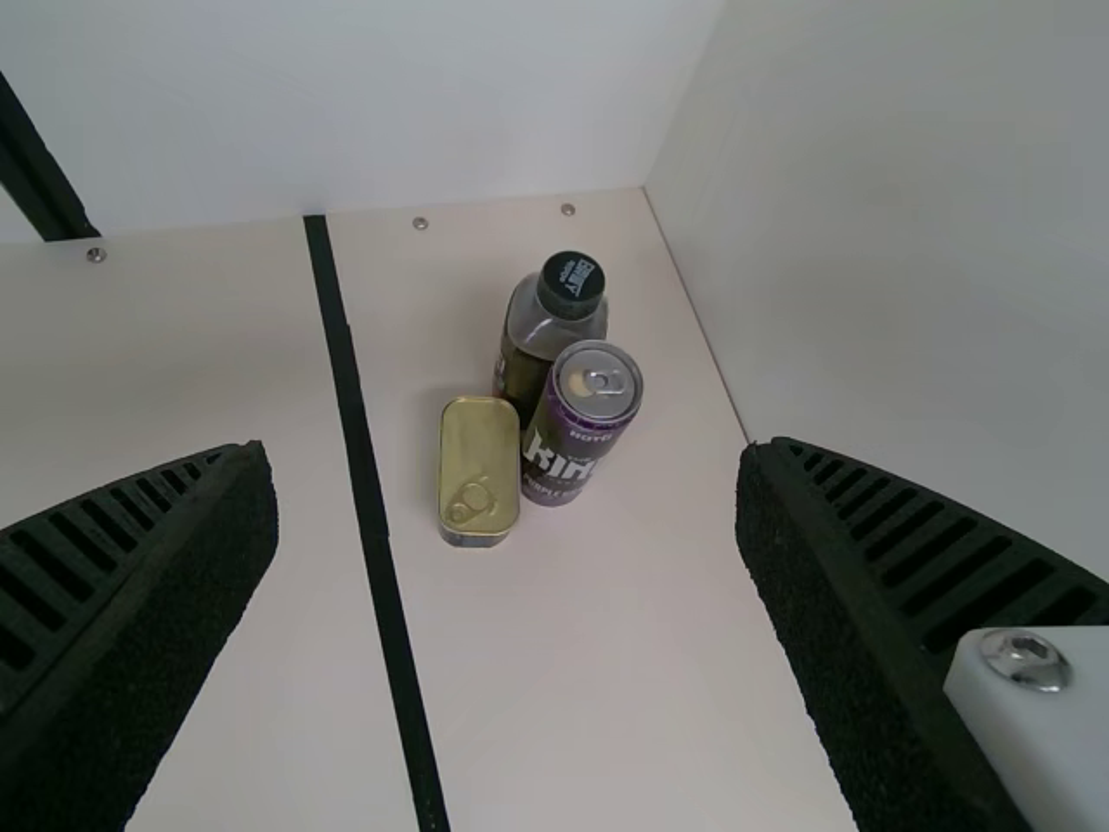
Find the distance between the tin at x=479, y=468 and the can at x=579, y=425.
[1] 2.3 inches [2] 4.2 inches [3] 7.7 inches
2
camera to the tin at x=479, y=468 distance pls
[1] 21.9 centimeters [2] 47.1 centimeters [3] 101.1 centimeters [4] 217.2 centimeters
2
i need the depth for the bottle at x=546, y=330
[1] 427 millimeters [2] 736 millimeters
1
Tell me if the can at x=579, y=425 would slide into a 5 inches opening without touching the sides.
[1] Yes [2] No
1
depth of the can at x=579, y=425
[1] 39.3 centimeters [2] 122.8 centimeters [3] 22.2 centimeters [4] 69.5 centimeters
1
